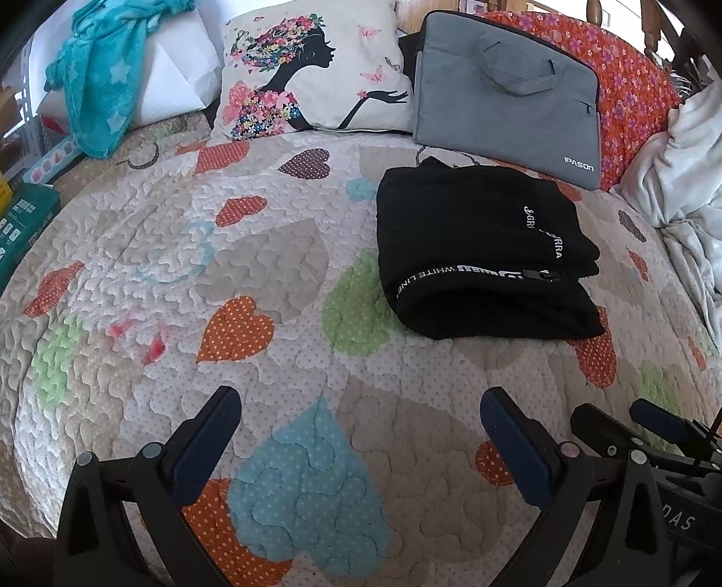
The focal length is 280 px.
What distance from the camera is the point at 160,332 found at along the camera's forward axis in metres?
0.175

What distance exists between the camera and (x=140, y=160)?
0.348 metres

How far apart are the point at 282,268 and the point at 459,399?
167 mm

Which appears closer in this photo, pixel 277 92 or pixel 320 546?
pixel 320 546

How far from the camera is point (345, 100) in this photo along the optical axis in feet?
1.243

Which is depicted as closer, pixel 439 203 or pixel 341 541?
pixel 341 541

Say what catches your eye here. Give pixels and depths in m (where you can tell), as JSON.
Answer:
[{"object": "white blanket", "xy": [686, 179]}, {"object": "grey IPASON laptop bag", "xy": [506, 91], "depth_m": 0.348}, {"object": "heart-patterned quilt", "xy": [224, 280], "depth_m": 0.217}, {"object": "black pants", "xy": [483, 253], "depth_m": 0.170}, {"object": "printed cushion", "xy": [312, 68], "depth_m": 0.348}, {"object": "teal blanket", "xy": [104, 72]}]

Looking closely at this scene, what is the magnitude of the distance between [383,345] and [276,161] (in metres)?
0.319

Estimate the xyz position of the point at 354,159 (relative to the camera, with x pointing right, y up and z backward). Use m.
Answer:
(-0.008, 0.189, -0.369)

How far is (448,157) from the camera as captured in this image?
38.5 centimetres

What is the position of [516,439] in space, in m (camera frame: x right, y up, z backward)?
(0.049, -0.046, -0.071)

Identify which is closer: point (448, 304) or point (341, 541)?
point (341, 541)

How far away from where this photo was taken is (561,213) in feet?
0.659

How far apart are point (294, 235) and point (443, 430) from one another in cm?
21.0

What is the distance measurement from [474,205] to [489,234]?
4.0cm

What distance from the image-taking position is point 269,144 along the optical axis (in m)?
0.390

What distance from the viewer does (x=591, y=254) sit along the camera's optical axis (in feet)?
0.573

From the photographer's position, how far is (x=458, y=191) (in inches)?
8.78
